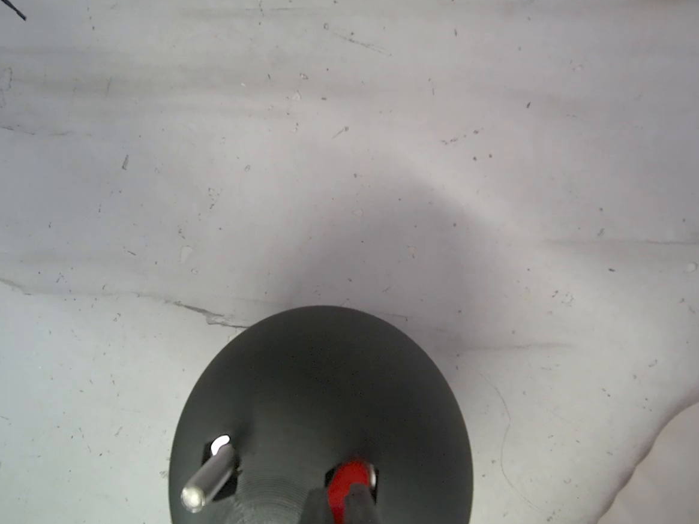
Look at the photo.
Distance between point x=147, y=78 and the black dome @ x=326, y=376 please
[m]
approx 0.211 m
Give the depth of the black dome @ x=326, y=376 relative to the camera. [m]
Roughly 0.125 m from the viewpoint.
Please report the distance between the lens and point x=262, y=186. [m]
About 0.230 m from the camera.
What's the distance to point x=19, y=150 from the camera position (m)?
I'd estimate 0.257 m.
